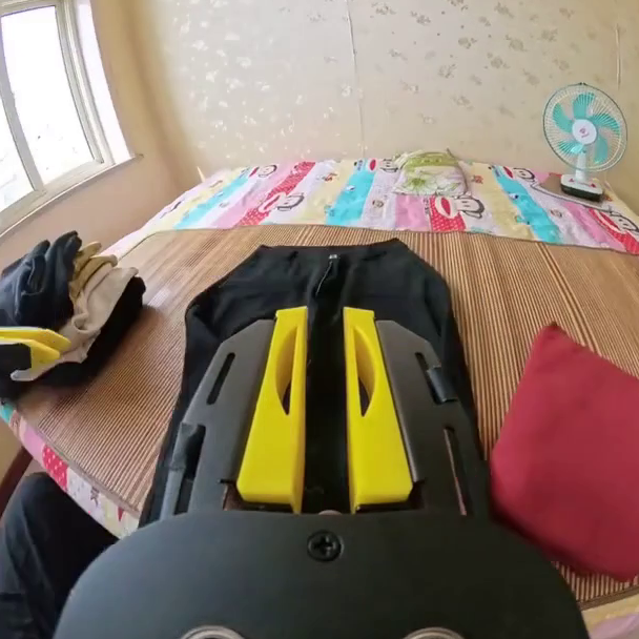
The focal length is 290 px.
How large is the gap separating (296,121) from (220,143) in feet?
1.818

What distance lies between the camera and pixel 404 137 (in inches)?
50.79

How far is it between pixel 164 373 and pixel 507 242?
87.7cm

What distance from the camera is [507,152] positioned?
1140 mm

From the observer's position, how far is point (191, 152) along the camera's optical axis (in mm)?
1724

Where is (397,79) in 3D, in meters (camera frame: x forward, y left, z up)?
(1.100, -0.368, 1.145)

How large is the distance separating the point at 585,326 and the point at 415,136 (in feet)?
4.098

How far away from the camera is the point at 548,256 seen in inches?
24.28

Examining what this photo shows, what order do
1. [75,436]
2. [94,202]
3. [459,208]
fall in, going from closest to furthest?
[75,436], [459,208], [94,202]

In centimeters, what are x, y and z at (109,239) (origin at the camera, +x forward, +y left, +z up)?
(149.0, 127.6, 48.6)

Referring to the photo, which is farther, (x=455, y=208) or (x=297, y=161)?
(x=297, y=161)

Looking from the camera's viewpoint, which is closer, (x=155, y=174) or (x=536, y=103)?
(x=536, y=103)

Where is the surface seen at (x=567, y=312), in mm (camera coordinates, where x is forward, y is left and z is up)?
(472, -504, 14)

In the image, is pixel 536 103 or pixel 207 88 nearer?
pixel 536 103

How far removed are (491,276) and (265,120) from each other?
1525 mm

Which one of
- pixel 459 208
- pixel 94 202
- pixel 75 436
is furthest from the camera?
pixel 94 202

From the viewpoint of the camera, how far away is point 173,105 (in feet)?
4.948

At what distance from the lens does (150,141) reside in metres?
1.601

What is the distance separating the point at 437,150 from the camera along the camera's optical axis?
126.4 cm

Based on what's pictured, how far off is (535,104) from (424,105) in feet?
1.819

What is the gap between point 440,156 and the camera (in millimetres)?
1132

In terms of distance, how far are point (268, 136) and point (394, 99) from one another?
0.745 meters

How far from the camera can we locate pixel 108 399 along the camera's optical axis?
0.474 meters
